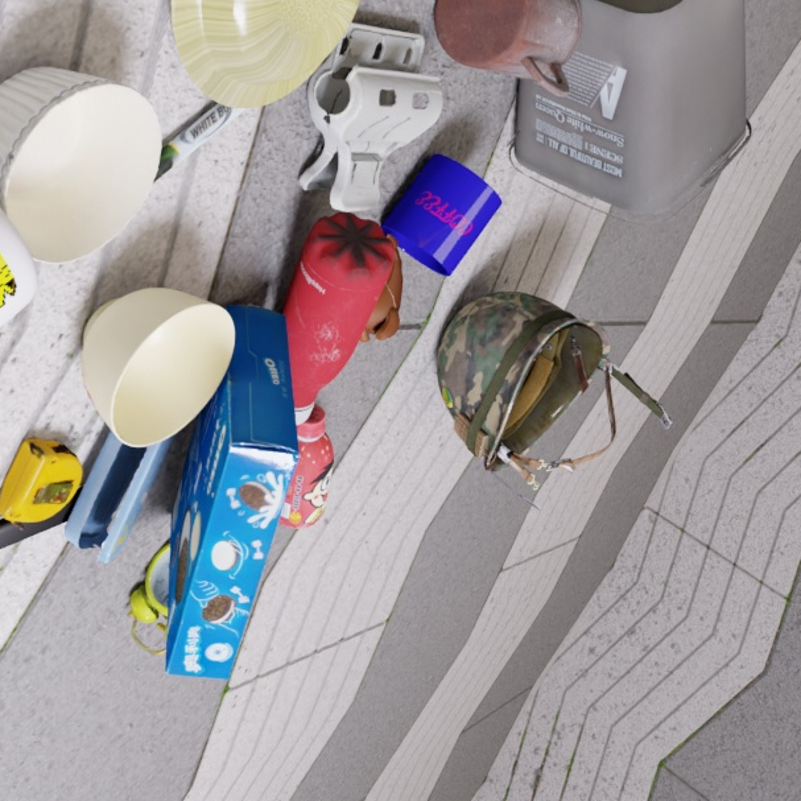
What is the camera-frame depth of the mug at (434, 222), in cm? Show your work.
Edges: (471, 170), (410, 256)
Actual size across the line of sight ≈ 9.9 cm
Size in pixels = √((471 - 410)² + (256 - 170)²) = 105 px
Focal length ≈ 1210 px
Depth = focal length · actual size / size in pixels = 1210 · 9.9 / 105 = 114.1 cm
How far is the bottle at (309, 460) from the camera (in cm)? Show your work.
Edges: (321, 406), (299, 528)
Actual size across the line of sight ≈ 12.2 cm
Size in pixels = √((321 - 299)² + (528 - 406)²) = 124 px
Depth = focal length · actual size / size in pixels = 1210 · 12.2 / 124 = 119.0 cm
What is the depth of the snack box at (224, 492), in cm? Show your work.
Edges: (278, 312), (174, 674)
Actual size across the line of sight ≈ 30.4 cm
Size in pixels = √((278 - 174)² + (674 - 312)²) = 377 px
Depth = focal length · actual size / size in pixels = 1210 · 30.4 / 377 = 97.6 cm
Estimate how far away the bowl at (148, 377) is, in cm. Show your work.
Edges: (150, 287), (149, 446)
Actual size across the line of sight ≈ 11.5 cm
Size in pixels = √((150 - 149)² + (446 - 287)²) = 159 px
Depth = focal length · actual size / size in pixels = 1210 · 11.5 / 159 = 87.5 cm
